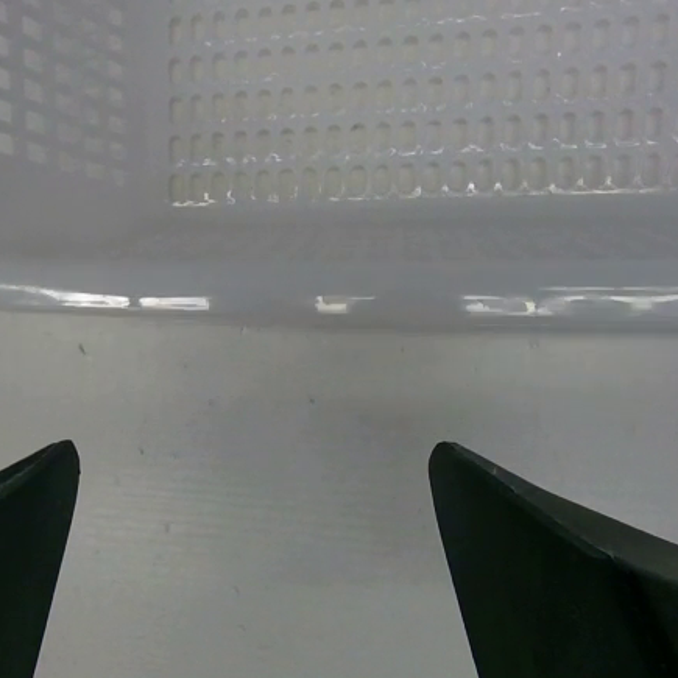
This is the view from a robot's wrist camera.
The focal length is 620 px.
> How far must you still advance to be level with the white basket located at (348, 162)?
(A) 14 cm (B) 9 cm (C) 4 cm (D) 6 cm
(A) 14 cm
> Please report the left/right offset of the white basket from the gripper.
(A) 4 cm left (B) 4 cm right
(B) 4 cm right
